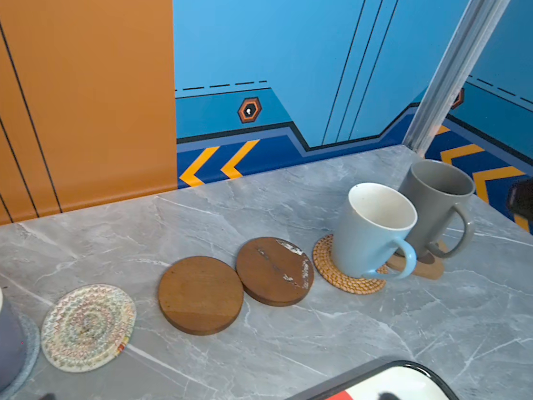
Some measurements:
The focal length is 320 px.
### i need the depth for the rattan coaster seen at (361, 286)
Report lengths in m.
The depth of the rattan coaster seen at (361, 286) is 0.444 meters.

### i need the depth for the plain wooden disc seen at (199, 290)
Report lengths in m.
The depth of the plain wooden disc seen at (199, 290) is 0.411 meters.

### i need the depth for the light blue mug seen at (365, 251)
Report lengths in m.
The depth of the light blue mug seen at (365, 251) is 0.402 meters.

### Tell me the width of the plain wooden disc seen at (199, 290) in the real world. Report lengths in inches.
A grasp on the plain wooden disc seen at (199, 290) requires a jaw opening of about 4.2 inches.

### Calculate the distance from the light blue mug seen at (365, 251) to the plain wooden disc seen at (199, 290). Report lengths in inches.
A string stretched from the light blue mug seen at (365, 251) to the plain wooden disc seen at (199, 290) would measure 8.4 inches.

